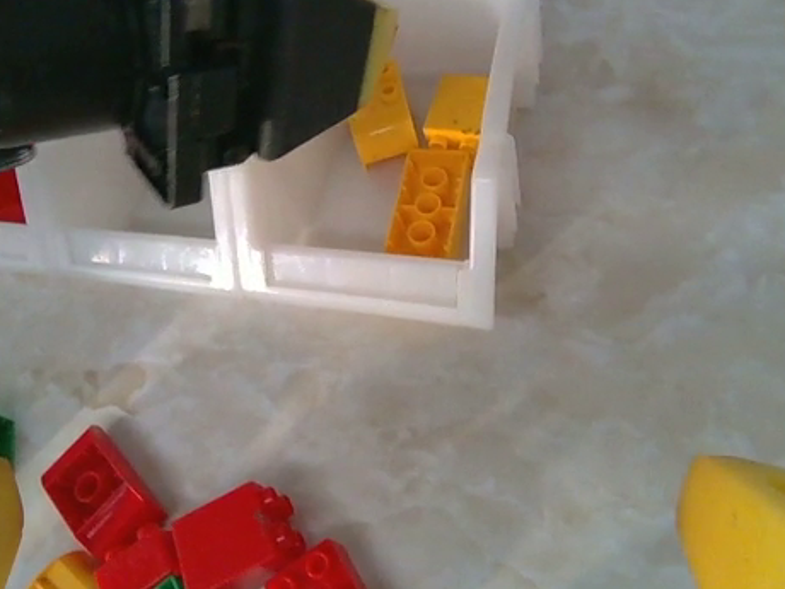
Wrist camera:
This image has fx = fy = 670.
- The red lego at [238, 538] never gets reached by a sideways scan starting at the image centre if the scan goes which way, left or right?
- Right.
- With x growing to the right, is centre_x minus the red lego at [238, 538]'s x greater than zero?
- Yes.
